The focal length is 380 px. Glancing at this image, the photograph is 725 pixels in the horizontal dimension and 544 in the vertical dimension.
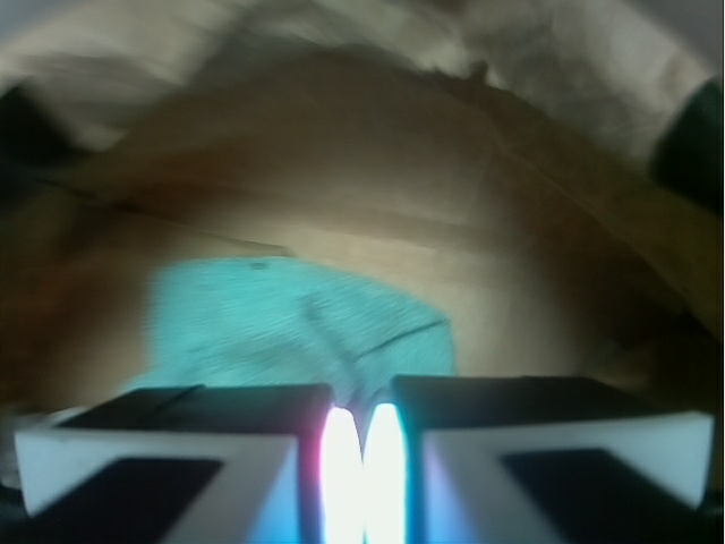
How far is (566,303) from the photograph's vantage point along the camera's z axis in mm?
125

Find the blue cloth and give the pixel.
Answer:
[295, 328]

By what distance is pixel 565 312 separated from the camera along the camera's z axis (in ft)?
0.408
